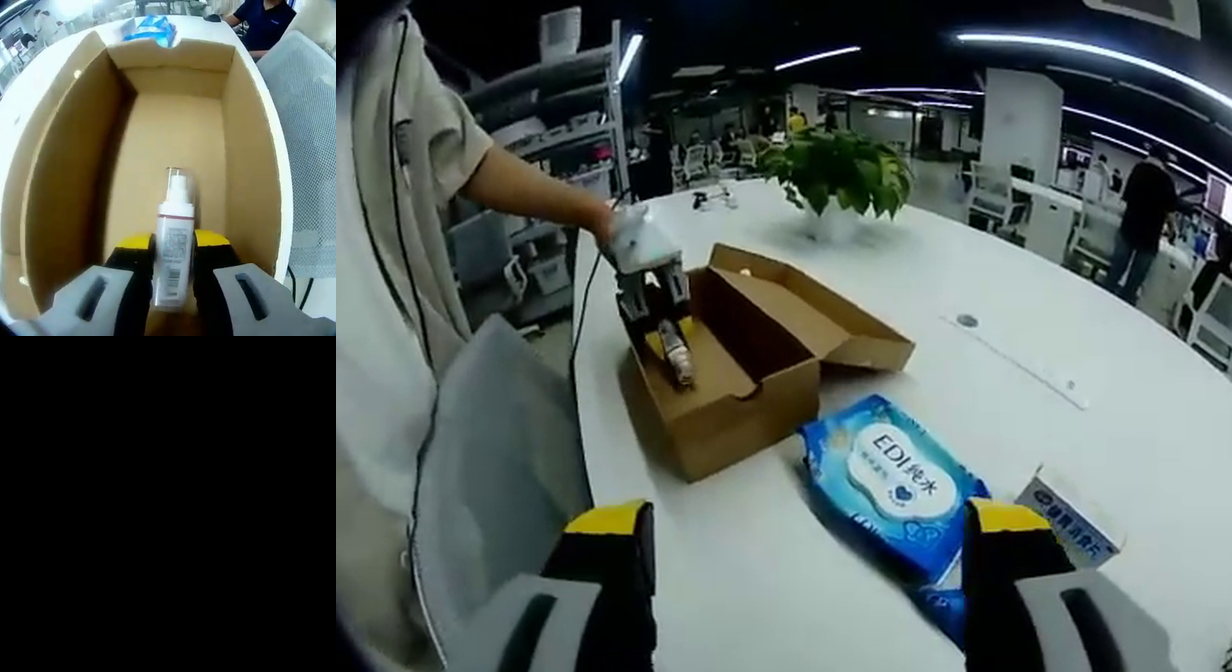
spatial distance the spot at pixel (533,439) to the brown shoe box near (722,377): 260 millimetres
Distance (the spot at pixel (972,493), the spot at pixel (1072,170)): 5691 millimetres
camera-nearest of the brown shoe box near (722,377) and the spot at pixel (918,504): the spot at pixel (918,504)
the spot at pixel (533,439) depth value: 322 millimetres
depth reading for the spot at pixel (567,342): 2009 millimetres
